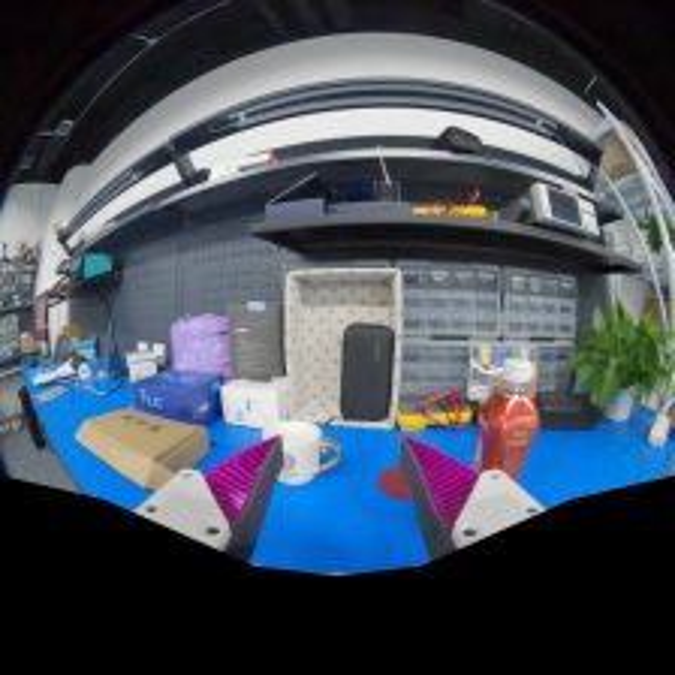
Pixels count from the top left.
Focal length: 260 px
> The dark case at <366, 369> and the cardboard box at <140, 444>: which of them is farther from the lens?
dark case
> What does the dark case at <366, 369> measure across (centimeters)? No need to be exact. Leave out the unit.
10
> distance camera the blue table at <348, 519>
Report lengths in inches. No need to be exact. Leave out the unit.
11
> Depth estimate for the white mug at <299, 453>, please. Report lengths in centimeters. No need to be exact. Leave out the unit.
34
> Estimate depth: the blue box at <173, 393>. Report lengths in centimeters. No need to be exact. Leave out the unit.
47
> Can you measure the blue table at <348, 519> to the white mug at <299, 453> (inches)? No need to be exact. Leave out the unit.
5
